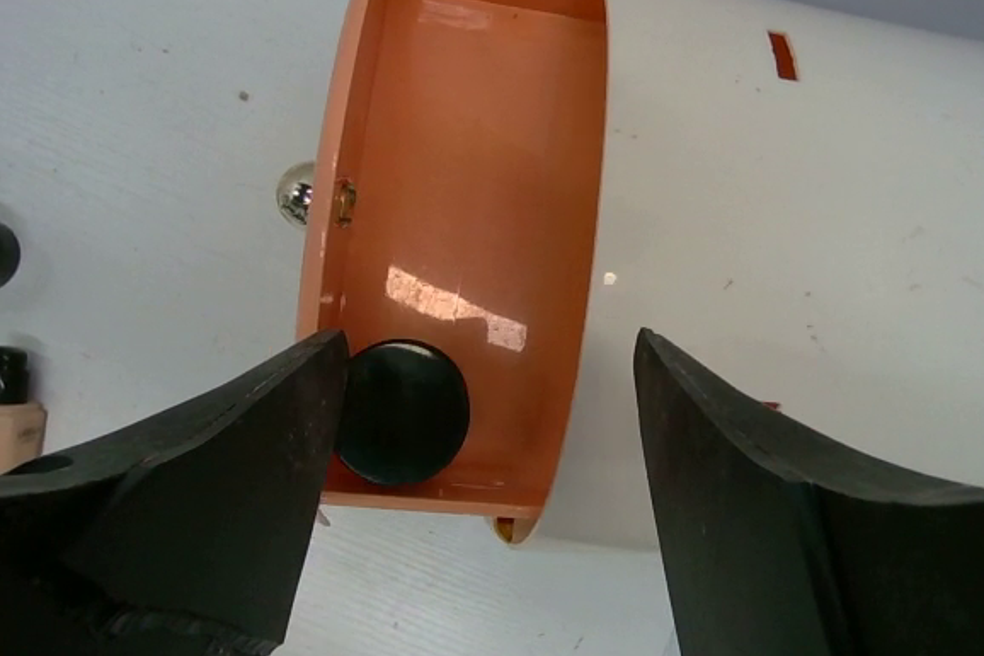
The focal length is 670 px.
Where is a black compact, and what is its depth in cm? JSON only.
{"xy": [412, 411], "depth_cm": 19.7}
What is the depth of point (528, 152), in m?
0.225
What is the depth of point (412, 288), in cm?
21.4
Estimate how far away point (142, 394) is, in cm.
39.3
